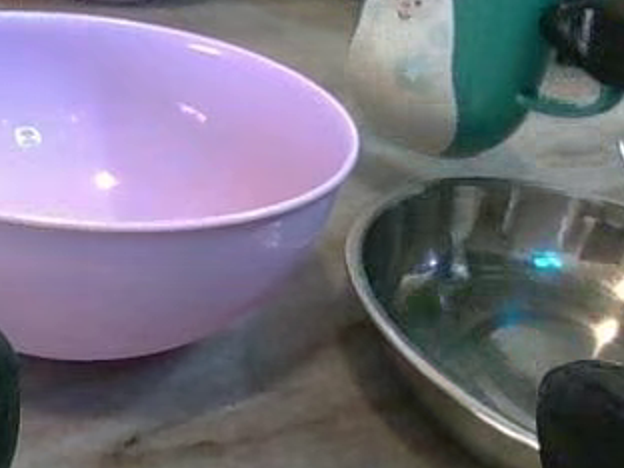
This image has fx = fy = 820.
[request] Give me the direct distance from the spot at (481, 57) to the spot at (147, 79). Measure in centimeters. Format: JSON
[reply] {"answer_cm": 11.7}
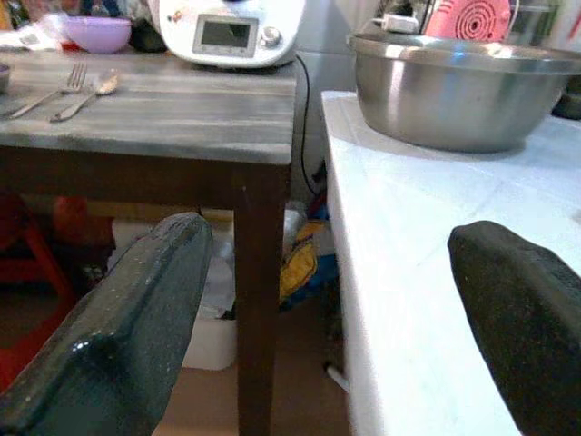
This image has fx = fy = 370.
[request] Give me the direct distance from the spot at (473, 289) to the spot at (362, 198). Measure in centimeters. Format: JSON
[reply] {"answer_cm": 23.3}
